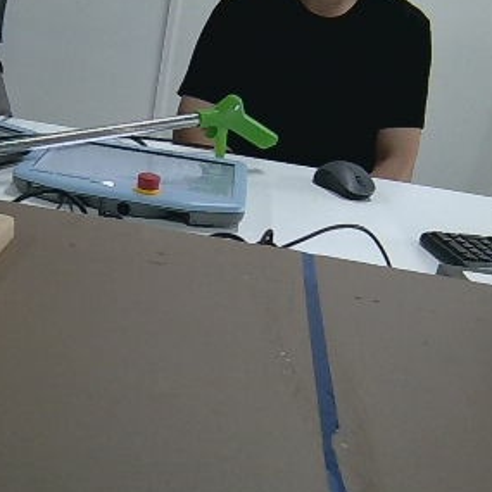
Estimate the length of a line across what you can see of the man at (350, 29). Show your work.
Physical span ≈ 42.9 cm
Edge pixels: (215, 8), (430, 43)
Span in the image = √((430 − 215)² + (43 − 8)²) = 218 px
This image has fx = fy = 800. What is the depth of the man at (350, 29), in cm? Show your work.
Distance from the camera = focal length × physical span / span in the image = 800 × 42.9 / 218 = 157.4 cm
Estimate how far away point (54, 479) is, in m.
0.367
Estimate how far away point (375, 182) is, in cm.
130.7
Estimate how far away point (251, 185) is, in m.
1.193
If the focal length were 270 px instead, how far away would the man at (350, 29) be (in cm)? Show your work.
Distance from the camera = focal length × physical span / span in the image = 270 × 42.9 / 218 = 53.1 cm
